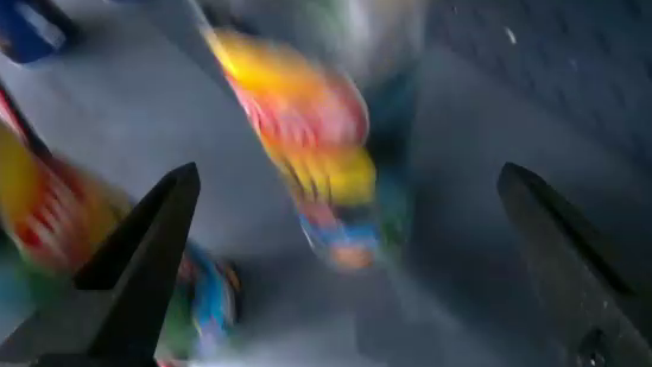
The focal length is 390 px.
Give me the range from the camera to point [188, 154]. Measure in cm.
roughly 29.7 centimeters
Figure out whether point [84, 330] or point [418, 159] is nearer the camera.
point [84, 330]
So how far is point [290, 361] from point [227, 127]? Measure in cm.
roughly 17.6 centimeters
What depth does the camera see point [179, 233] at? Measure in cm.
roughly 10.4 centimeters
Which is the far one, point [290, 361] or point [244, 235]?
point [244, 235]
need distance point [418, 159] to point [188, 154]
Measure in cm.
roughly 17.0 centimeters
